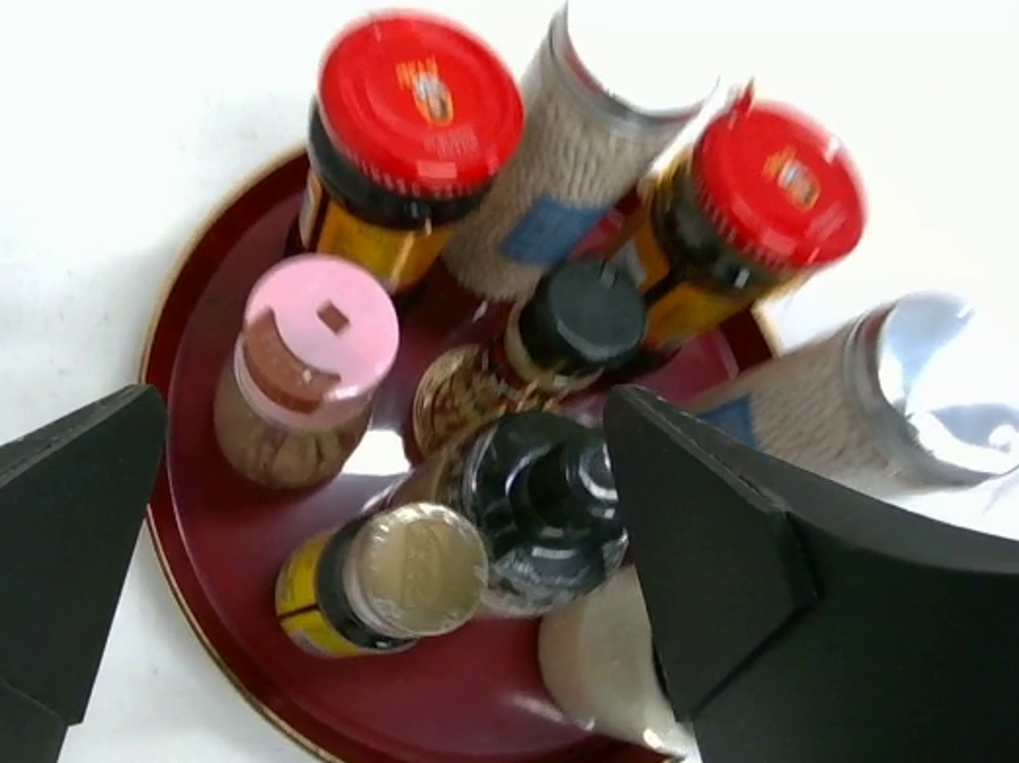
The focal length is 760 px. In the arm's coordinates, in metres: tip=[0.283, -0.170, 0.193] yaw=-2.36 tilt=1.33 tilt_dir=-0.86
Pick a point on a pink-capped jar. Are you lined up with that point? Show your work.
Pink-capped jar: pixel (307, 367)
Where the gripper would land if lowered vertically: (273, 541)
Gap right in the picture ≈ -0.006 m (measured parallel to the ground, though from here the point appears right of the landing spot)
Gap up in the picture ≈ 0.033 m
Picture right, in the arm's axes = (cos(yaw), sin(yaw)) = (cos(-2.36), sin(-2.36)) = (-0.710, -0.704)
Picture up, in the arm's axes = (-sin(yaw), cos(yaw)) = (0.704, -0.710)
Move = gap right × picture right + gap up × picture up = -0.006 × (-0.710, -0.704) + 0.033 × (0.704, -0.710) = (0.027, -0.019) m
New position = tip + move = (0.283, -0.170) + (0.027, -0.019) = (0.310, -0.189) m
Length of the move = √(0.027² + (-0.019)²) = 0.033 m
Lined up (within 0.02 m)? 0.033 ≥ 0.02, so no
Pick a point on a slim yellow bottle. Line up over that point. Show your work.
Slim yellow bottle: pixel (381, 578)
Where the gripper would land if lowered vertically: (273, 541)
Gap right in the picture ≈ 0.007 m
Gap up in the picture ≈ -0.030 m
Picture right, in the arm's axes = (cos(yaw), sin(yaw)) = (cos(-2.36), sin(-2.36)) = (-0.710, -0.704)
Picture up, in the arm's axes = (-sin(yaw), cos(yaw)) = (0.704, -0.710)
Move = gap right × picture right + gap up × picture up = 0.007 × (-0.710, -0.704) + (-0.030) × (0.704, -0.710) = (-0.026, 0.016) m
New position = tip + move = (0.283, -0.170) + (-0.026, 0.016) = (0.257, -0.154) m
Length of the move = √((-0.026)² + 0.016²) = 0.031 m
Lined up before moving (within 0.02 m)? 0.031 ≥ 0.02, so no
